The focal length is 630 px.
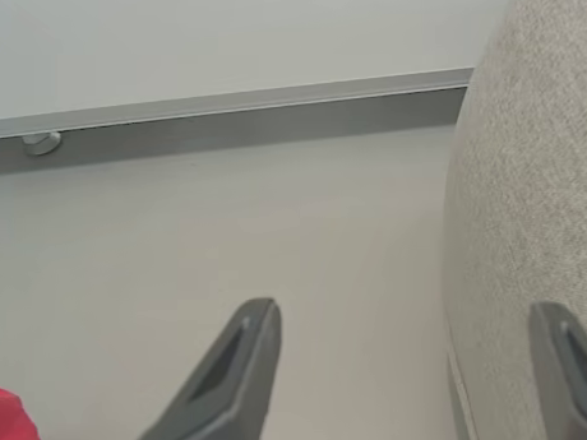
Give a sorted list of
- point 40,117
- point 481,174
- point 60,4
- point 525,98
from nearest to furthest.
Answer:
point 525,98 < point 481,174 < point 60,4 < point 40,117

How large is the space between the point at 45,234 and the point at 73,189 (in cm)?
5.9

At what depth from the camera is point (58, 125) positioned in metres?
0.623

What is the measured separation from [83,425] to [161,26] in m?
0.324

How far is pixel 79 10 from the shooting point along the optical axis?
0.538 metres

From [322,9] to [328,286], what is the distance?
231 mm

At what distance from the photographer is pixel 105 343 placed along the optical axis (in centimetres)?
52.5

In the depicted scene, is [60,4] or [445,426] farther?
[60,4]

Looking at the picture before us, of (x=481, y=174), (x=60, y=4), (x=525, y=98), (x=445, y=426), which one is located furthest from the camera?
(x=60, y=4)

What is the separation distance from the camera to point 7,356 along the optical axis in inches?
21.05

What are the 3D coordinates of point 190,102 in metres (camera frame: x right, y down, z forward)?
(-0.092, -0.107, 0.604)

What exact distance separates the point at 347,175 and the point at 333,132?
2.61 inches

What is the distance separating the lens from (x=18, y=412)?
0.340m

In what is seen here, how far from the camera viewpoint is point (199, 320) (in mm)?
525

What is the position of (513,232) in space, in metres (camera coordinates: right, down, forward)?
(0.074, 0.004, 0.203)

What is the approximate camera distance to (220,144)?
0.670m

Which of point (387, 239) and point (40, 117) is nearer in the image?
point (387, 239)

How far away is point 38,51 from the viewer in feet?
1.857

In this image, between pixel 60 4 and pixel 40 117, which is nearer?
pixel 60 4

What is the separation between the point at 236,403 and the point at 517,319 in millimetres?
138

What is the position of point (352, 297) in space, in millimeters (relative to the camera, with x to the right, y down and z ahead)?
(50, 65, 515)

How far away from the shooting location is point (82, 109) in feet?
2.000

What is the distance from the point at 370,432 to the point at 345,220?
0.678ft
